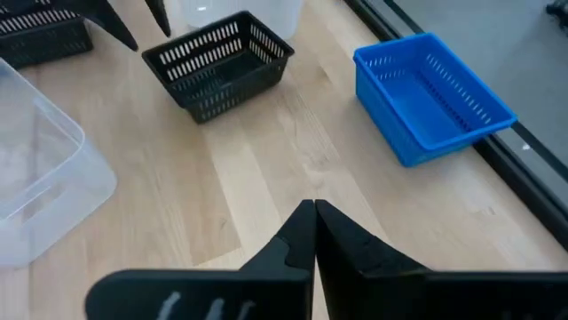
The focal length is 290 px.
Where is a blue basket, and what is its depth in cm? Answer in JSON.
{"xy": [435, 109], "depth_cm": 36.3}
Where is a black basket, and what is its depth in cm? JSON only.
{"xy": [222, 63], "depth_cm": 41.1}
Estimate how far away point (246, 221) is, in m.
0.293
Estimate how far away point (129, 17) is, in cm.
47.1
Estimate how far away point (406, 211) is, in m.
0.301
